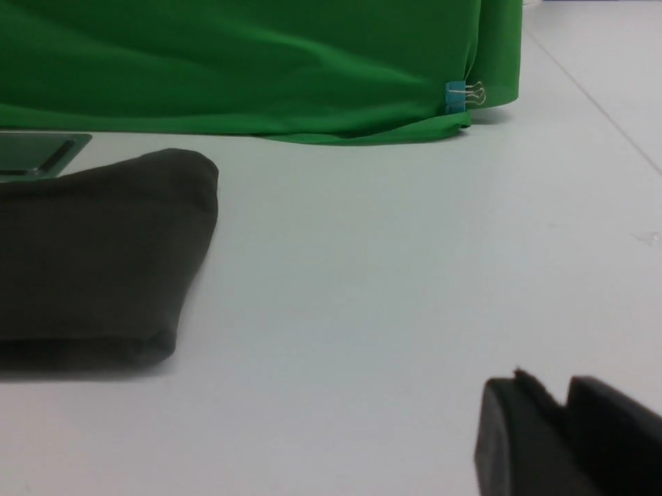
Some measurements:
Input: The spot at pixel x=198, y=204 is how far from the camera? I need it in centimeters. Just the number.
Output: 49.9
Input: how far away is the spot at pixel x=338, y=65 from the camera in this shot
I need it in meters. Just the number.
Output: 0.631
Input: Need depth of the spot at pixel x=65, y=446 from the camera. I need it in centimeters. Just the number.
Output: 31.4
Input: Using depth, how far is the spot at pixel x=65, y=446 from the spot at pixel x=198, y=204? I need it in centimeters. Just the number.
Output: 23.1
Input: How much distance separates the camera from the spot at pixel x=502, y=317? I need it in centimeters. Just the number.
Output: 40.5
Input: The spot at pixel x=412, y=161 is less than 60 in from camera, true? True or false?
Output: true
